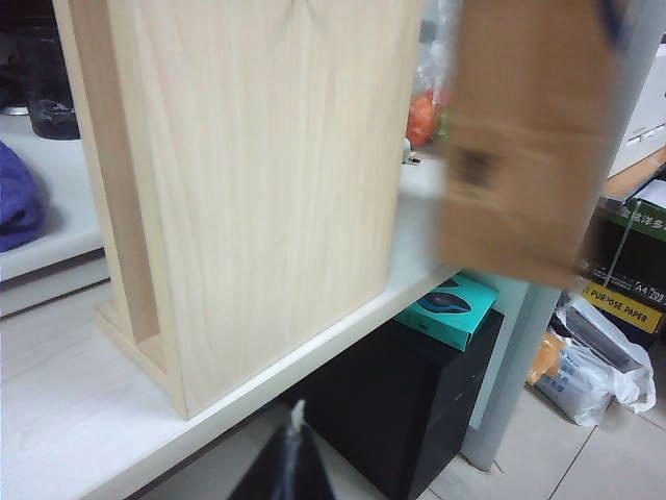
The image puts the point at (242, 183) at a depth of 244 mm.
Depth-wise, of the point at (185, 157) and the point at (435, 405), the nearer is the point at (185, 157).
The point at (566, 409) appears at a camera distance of 1298 mm.
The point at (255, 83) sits 227 mm from the camera.
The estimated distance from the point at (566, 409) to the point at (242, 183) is 1331 mm.
